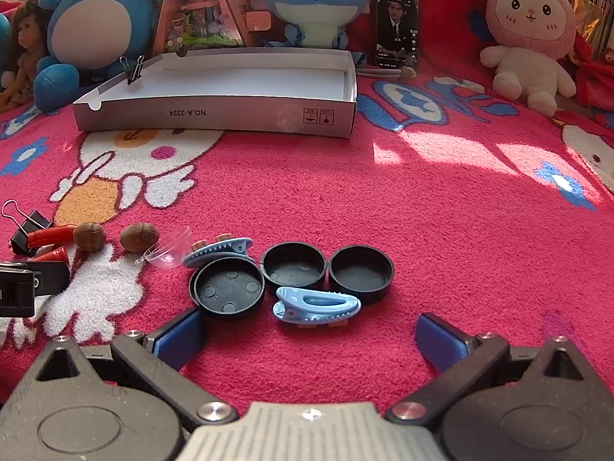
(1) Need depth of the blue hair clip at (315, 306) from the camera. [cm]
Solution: 14.6 cm
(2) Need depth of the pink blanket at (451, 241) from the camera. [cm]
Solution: 19.5 cm
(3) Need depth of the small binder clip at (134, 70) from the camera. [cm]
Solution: 37.1 cm
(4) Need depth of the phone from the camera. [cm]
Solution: 47.1 cm
